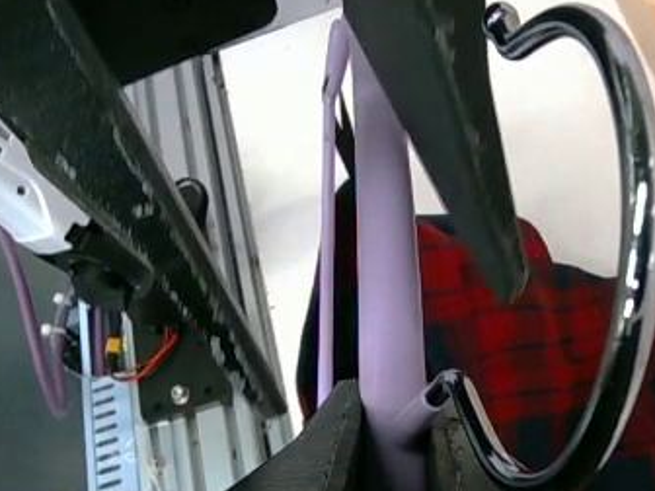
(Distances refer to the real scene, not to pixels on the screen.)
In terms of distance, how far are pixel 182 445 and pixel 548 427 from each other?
0.27 metres

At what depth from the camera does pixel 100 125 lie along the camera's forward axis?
113 mm

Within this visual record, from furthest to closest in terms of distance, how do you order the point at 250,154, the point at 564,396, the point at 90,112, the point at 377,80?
1. the point at 250,154
2. the point at 564,396
3. the point at 377,80
4. the point at 90,112

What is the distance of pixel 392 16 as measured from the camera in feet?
0.42

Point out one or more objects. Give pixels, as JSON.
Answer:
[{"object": "thin lavender hanger", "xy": [388, 250]}]

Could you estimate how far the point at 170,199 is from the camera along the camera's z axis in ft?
0.40

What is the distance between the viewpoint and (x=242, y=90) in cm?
73.2

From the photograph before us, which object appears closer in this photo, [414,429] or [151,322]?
[414,429]

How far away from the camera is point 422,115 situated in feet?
0.45

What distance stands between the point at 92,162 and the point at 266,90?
2.052 ft

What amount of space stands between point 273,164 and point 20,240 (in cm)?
25.4

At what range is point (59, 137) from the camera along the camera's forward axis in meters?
0.11

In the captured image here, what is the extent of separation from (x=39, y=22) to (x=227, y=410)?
492 millimetres

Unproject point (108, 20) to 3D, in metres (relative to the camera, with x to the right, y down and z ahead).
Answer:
(-0.041, -0.042, 0.146)

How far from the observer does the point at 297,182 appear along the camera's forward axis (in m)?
0.66

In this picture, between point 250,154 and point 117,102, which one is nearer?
point 117,102

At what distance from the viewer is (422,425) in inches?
4.97

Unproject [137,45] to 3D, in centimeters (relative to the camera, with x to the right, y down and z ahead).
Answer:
(-3.8, -4.0, 15.4)
